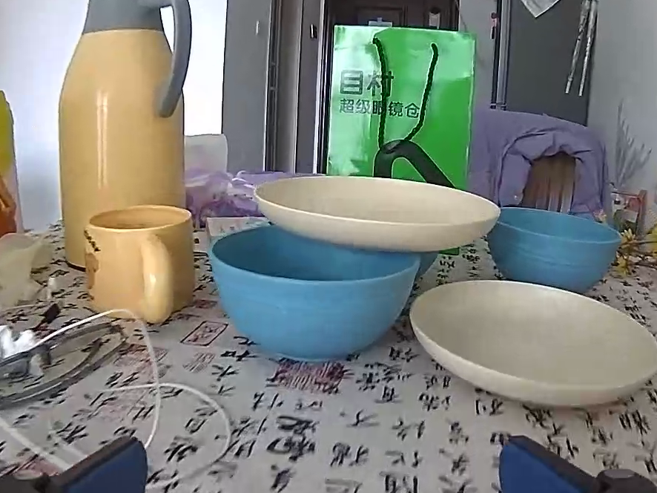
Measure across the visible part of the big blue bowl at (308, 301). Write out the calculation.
Actual span: about 12.4 cm
Opposite edges: (214, 279), (398, 315)
Span in pixels = sqrt((398 - 214)^2 + (315 - 279)^2) = 187 px
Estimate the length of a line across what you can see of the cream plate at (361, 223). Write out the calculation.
Actual span: about 17.1 cm
Opposite edges: (258, 204), (494, 222)
Span in pixels = sqrt((494 - 258)^2 + (222 - 204)^2) = 237 px
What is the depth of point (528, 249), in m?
0.499
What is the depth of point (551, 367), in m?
0.393
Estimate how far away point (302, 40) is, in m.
4.194
